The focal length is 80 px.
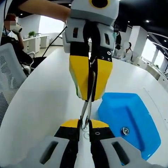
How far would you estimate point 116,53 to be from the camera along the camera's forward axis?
2.099 meters

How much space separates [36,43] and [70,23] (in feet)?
11.383

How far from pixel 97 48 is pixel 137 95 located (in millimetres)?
177

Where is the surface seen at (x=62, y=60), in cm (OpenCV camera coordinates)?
(-11.6, -12.8, 38.7)

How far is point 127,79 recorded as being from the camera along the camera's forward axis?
14.21 inches

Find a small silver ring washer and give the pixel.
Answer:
[86,135]

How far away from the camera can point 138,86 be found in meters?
0.332

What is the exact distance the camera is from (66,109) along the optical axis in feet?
0.542

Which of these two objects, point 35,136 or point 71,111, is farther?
point 71,111

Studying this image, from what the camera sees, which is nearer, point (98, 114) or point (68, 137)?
point (68, 137)

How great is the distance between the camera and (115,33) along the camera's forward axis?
1397 mm

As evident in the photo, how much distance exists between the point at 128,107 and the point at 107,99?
112 millimetres

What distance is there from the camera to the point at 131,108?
0.183m

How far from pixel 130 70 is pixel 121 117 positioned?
0.479 meters

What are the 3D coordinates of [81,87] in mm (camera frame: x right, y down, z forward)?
(-3, 3, 76)

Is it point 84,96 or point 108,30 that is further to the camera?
point 108,30

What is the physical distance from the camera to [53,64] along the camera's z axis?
33.6 cm

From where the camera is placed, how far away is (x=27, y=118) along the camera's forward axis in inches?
4.61
